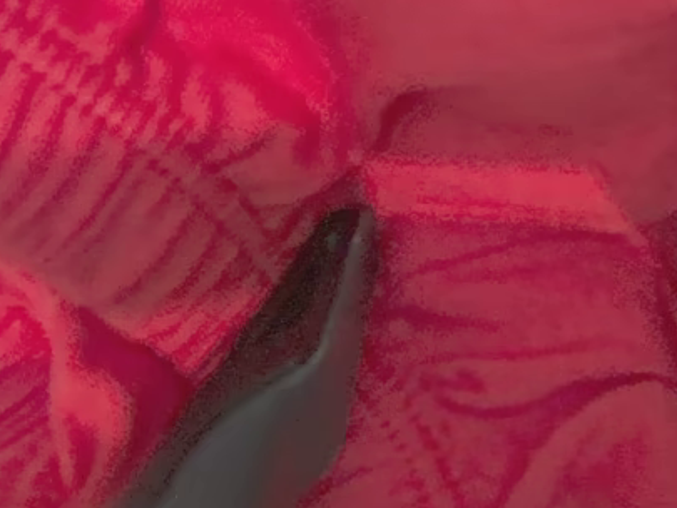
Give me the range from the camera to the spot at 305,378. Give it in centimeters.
The spot at 305,378 sits about 8 centimeters away.
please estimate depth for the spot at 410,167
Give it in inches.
Maybe 4 inches.
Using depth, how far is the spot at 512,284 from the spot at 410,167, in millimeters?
I'd say 19 millimeters.
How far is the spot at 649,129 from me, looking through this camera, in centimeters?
9 centimeters or so.
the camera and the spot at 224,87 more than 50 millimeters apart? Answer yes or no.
yes
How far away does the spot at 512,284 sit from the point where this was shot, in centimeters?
Looks like 10 centimeters.
